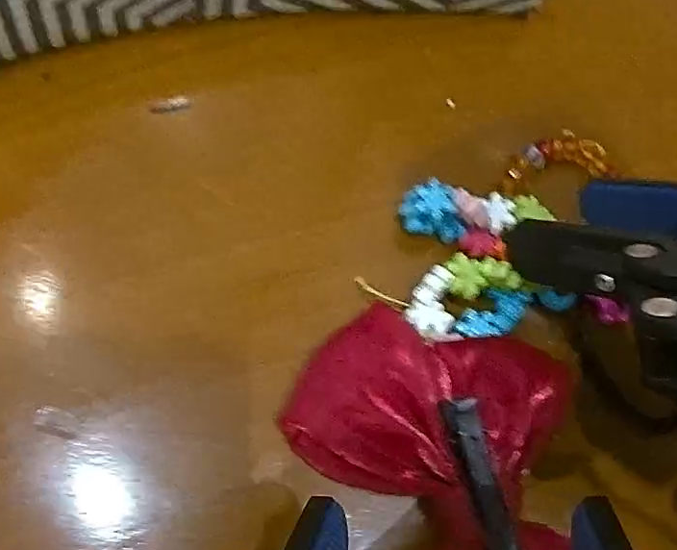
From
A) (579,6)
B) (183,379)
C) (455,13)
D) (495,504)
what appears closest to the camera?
(495,504)

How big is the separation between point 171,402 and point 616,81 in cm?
22.4

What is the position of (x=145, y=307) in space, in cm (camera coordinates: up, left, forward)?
(-0.8, 5.7, 16.8)

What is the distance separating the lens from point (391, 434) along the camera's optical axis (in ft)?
0.476

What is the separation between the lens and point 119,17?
195 mm

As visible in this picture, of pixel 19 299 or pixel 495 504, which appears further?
pixel 19 299

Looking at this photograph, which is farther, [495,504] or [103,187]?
[103,187]

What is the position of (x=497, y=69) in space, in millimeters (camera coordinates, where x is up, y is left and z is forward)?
(85, -61, 225)

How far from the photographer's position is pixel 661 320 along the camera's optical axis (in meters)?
0.094

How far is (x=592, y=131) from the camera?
22.0cm

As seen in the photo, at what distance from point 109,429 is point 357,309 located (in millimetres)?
80

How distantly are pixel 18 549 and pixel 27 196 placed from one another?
108 mm

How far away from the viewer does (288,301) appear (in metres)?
0.174

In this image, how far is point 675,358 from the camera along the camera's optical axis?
93 mm

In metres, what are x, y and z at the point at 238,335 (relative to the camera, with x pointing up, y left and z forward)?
(-0.017, 0.029, 0.168)

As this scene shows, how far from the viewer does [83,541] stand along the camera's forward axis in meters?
0.139

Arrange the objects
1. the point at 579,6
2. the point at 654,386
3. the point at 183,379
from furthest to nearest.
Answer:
the point at 579,6 → the point at 183,379 → the point at 654,386

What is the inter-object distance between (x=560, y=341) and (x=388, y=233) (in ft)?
0.215

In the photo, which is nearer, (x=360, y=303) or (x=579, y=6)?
(x=360, y=303)

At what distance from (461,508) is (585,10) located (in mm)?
242

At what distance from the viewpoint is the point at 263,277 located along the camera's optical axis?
0.576ft

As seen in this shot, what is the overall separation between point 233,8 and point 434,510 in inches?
7.43

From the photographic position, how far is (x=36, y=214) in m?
0.174
